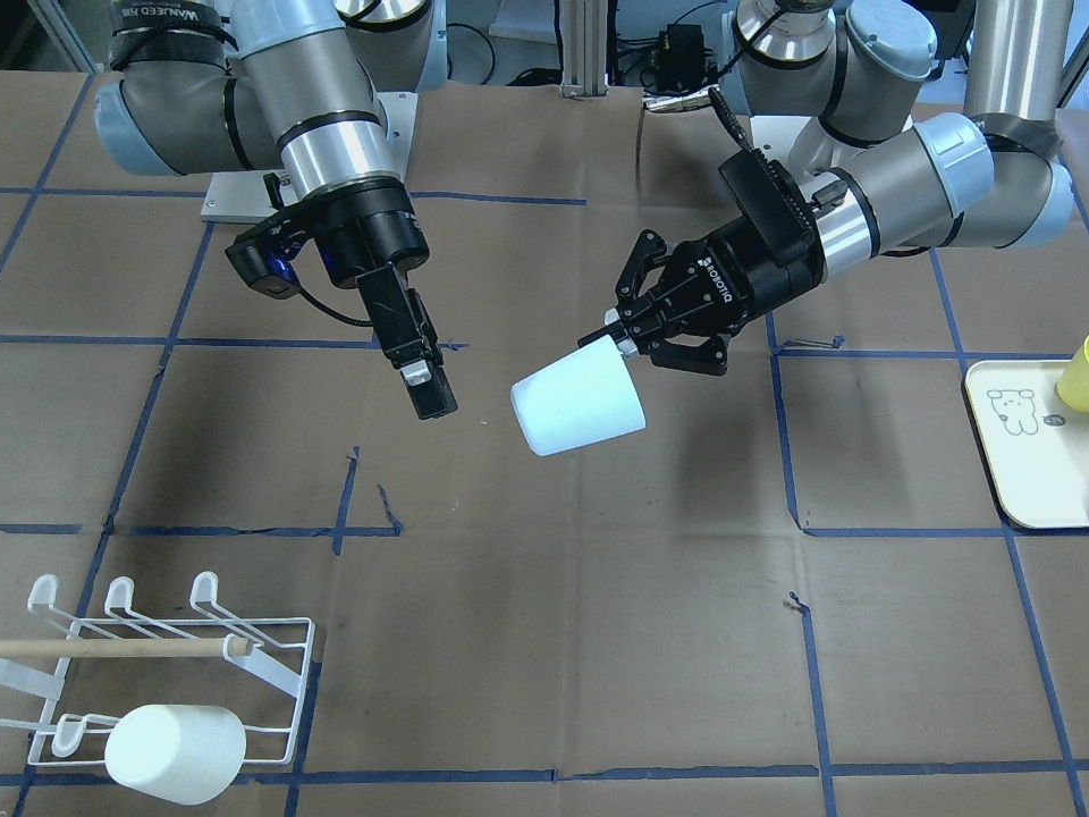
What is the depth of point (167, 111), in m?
0.630
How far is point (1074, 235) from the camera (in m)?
1.100
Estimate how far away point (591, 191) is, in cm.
110.1
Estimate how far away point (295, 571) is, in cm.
82.0
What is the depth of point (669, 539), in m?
0.852
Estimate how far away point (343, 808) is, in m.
0.711
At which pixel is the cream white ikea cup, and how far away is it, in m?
(180, 752), 0.589 m
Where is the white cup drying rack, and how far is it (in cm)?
(110, 663), 76.5 cm
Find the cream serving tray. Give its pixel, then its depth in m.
(1049, 458), 0.923 m
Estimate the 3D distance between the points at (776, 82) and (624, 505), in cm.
52.8
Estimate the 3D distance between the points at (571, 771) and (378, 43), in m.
0.815
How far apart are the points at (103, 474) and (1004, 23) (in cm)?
98.7
